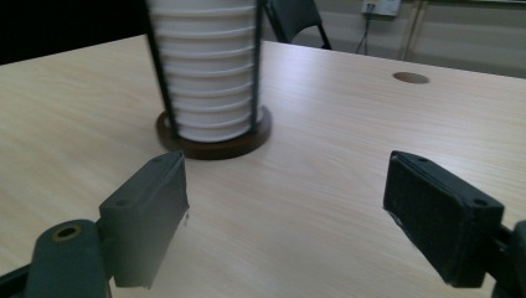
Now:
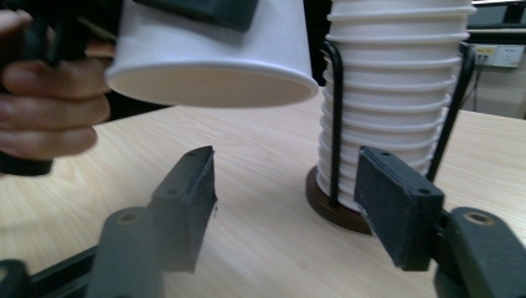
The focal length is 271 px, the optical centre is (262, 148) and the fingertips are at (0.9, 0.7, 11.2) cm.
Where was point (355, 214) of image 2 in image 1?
[199, 144]
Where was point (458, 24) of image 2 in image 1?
out of view
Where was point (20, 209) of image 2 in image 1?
out of view
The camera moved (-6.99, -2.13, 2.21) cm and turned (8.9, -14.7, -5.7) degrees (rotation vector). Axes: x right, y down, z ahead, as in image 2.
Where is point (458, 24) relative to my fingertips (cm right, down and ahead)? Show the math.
In image 1: out of view, so can't triangulate
Depth ≈ 15.3 cm
Right of the camera ≈ 11.2 cm
Down from the camera ≈ -7.1 cm
From the fingertips = (right, down, depth) - fingertips = (11.2, -7.1, 15.3) - (0.9, 0.7, 11.2) = (10.3, -7.8, 4.1) cm
Between the fingers? no
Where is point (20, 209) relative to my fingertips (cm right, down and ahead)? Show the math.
In image 1: out of view, so can't triangulate
Depth ≈ 23.7 cm
Right of the camera ≈ -21.4 cm
Down from the camera ≈ 5.4 cm
From the fingertips = (right, down, depth) - fingertips = (-21.4, 5.4, 23.7) - (0.9, 0.7, 11.2) = (-22.3, 4.7, 12.5) cm
Between the fingers? no
